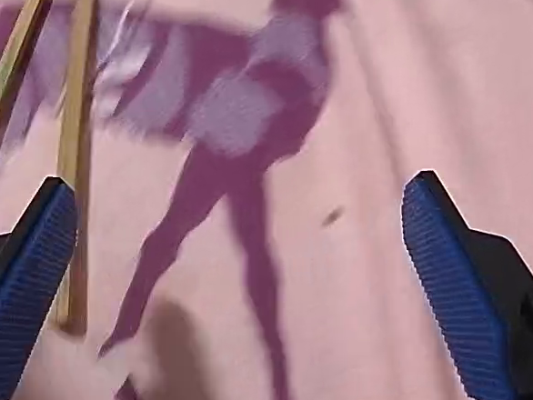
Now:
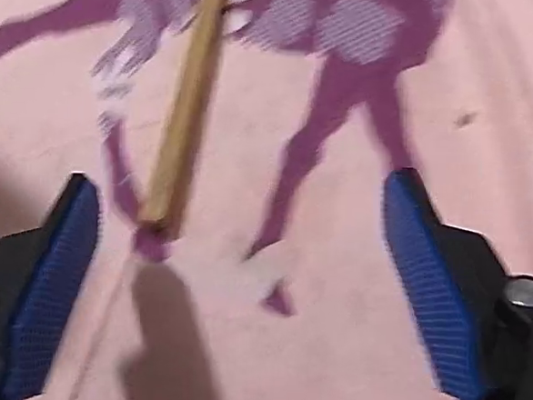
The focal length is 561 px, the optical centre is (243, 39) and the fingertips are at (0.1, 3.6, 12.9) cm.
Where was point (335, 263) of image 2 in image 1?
[185, 362]
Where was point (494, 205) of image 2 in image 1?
[352, 309]
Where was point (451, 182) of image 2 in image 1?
[308, 285]
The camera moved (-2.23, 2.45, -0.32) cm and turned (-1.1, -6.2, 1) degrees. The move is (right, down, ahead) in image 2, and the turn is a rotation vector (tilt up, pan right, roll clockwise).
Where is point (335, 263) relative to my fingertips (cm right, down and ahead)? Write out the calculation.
In image 1: (185, 362)
Lens distortion: too large to triangulate
Estimated depth: about 13.1 cm
Right of the camera: about 2.3 cm
Down from the camera: about 5.6 cm
From the fingertips = (right, down, depth) - fingertips = (2.3, 5.6, 13.1) - (0.1, 3.6, 12.9) = (2.2, 2.0, 0.2) cm
Between the fingers? no
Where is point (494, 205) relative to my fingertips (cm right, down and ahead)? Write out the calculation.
In image 1: (352, 309)
Lens distortion: too large to triangulate
Estimated depth: about 13.7 cm
Right of the camera: about 6.8 cm
Down from the camera: about 4.5 cm
From the fingertips = (right, down, depth) - fingertips = (6.8, 4.5, 13.7) - (0.1, 3.6, 12.9) = (6.7, 0.9, 0.8) cm
Between the fingers? no
